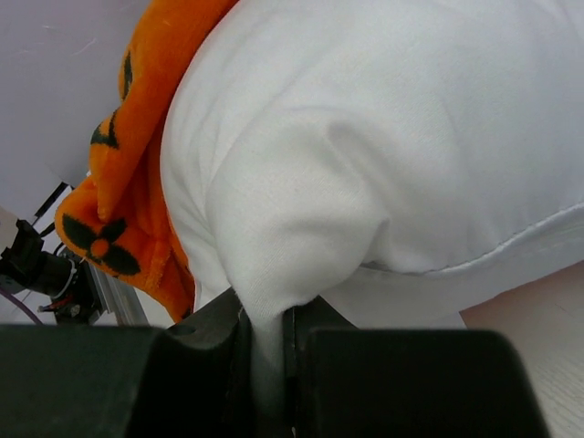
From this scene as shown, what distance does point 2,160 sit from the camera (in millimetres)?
715

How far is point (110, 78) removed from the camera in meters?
0.75

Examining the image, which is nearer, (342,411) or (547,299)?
(342,411)

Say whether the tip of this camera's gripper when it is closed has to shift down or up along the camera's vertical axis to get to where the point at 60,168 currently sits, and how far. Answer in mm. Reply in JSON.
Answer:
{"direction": "up", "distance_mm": 137}

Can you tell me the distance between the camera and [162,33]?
0.16 meters

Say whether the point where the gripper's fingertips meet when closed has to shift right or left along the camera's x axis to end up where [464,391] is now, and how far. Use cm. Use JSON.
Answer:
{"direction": "right", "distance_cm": 2.1}

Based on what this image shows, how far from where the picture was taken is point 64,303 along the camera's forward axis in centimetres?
55.4

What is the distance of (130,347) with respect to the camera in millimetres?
33

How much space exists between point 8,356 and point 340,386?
3.0 centimetres

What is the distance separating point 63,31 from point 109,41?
0.08 metres

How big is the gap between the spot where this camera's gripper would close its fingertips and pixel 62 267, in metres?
0.54

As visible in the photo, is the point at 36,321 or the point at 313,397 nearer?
the point at 313,397

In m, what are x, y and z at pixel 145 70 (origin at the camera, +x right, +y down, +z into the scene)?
(-0.068, -0.070, 0.164)

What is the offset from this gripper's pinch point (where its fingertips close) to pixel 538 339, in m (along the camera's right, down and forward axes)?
(0.168, 0.060, 0.081)

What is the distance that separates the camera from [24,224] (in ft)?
1.65

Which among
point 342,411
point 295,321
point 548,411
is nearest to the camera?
point 342,411

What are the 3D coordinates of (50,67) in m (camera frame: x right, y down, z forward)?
(-0.469, -0.303, 0.686)

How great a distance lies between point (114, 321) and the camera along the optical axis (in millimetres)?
481

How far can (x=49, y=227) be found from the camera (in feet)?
2.37

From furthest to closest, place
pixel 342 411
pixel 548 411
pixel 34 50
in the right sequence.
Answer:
pixel 34 50, pixel 548 411, pixel 342 411

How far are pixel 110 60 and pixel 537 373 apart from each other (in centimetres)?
85.7

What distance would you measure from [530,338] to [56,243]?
2.478ft

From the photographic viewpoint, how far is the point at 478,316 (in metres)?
0.25

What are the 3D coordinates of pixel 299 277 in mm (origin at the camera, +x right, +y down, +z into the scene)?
(2, 14, 92)

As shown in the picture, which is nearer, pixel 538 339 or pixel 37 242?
pixel 538 339

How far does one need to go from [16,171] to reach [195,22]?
2.565ft
